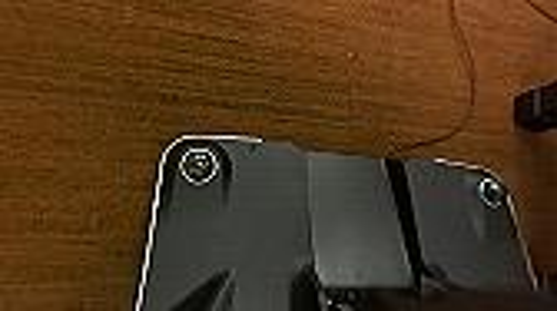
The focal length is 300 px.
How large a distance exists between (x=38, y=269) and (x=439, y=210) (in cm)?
72.7

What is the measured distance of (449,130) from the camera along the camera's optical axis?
24.94 inches

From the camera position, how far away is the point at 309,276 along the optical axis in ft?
1.43

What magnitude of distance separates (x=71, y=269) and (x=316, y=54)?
76.5 cm

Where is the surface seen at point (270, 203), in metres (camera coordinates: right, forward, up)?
(-0.012, 0.460, -0.073)

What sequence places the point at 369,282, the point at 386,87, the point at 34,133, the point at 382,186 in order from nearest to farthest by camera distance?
the point at 369,282
the point at 382,186
the point at 34,133
the point at 386,87

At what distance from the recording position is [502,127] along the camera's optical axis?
0.74m

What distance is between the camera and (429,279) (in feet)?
1.54

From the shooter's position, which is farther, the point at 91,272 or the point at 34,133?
the point at 34,133

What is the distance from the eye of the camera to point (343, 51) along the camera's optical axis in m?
0.89

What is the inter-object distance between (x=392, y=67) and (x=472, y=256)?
1.959ft

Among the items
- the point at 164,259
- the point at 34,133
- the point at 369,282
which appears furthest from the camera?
the point at 34,133

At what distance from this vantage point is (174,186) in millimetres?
431

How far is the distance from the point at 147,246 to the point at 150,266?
0.087 feet

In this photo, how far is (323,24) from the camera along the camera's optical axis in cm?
89.3

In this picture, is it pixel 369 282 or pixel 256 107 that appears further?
pixel 256 107

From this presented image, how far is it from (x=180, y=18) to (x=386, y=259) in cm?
74.6

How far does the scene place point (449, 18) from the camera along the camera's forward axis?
99.1 centimetres

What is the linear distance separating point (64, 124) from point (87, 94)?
3.36 inches

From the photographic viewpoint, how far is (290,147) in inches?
19.77

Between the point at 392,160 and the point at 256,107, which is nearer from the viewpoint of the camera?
the point at 392,160

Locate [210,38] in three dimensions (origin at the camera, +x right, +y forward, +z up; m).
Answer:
(-0.180, 0.800, 0.314)

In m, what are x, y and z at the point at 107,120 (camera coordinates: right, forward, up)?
(-0.394, 0.697, 0.081)
